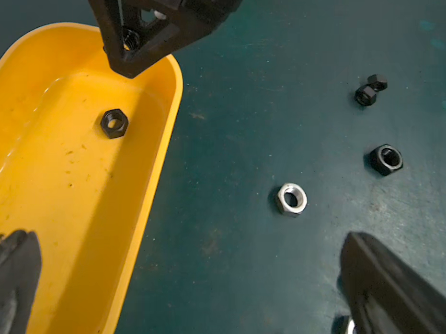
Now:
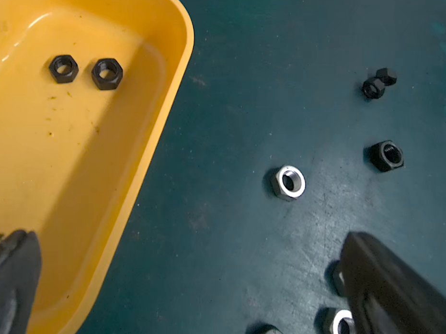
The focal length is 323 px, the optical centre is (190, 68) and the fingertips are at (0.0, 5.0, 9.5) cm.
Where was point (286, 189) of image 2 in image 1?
[289, 206]
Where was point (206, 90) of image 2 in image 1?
[206, 123]
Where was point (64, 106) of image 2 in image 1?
[80, 159]
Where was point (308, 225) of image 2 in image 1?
[315, 237]
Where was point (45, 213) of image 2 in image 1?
[73, 258]
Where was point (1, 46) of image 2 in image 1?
[22, 114]
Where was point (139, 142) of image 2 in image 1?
[146, 180]
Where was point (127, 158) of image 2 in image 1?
[139, 197]
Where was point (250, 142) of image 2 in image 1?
[251, 166]
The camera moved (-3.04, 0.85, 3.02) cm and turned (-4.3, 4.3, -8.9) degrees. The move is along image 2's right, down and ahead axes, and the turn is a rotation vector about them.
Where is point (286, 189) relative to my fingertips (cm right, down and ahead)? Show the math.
Same point in image 1: (289, 206)
Lens distortion: small
With the camera's turn undone = (289, 206) rotated by (4.3, -4.3, 8.9) degrees = (241, 187)
Shift in x = 241 - 286 = -45 px
Pixels from centre = 241 - 190 = 51 px
Depth = (focal length * move right - pixels from centre * move ahead) / shift = (323 * (-3.04) - 51 * 3.02) / (-45) = (-981.92 - 154.02) / (-45) = -1135.94 / (-45) = 25.2 cm
Right of the camera ~ 7.5 cm
Down from the camera ~ 9.0 cm
Offset = (right, down, depth) - fingertips = (7.5, 9.0, 25.2) - (0.0, 5.0, 9.5) = (7.5, 4.0, 15.7) cm
Is that point where the fingertips would close? no
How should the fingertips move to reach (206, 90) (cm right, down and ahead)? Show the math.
Same point in image 1: (206, 123)
Lens distortion: small
With the camera's turn undone = (206, 123) rotated by (4.3, -4.3, 8.9) degrees = (175, 98)
Shift in x = 175 - 206 = -31 px
Pixels from centre = 175 - 190 = -15 px
Depth = (focal length * move right - pixels from centre * move ahead) / shift = (323 * (-3.04) - (-15) * 3.02) / (-31) = (-981.92 - (-45.3)) / (-31) = -936.62 / (-31) = 30.2 cm
Right of the camera ~ 1.5 cm
Down from the camera ~ 1.9 cm
Offset = (right, down, depth) - fingertips = (1.5, 1.9, 30.2) - (0.0, 5.0, 9.5) = (1.5, -3.1, 20.7) cm
Is that point where the fingertips would close? no
